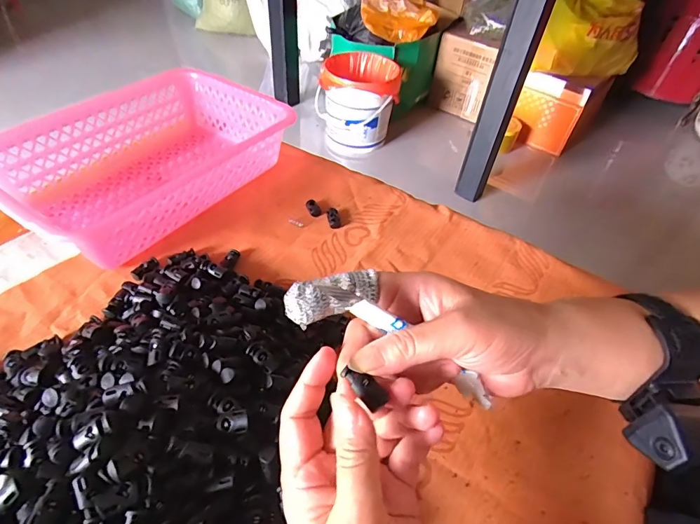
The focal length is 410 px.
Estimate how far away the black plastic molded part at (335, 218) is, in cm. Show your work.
Edge pixels: (331, 207), (336, 228)
Actual size: about 2.6 cm
Size in pixels = sqrt((336 - 331)^2 + (228 - 207)^2) = 22 px
Distance from the camera = focal length * actual size / size in pixels = 410 * 2.6 / 22 = 48.5 cm
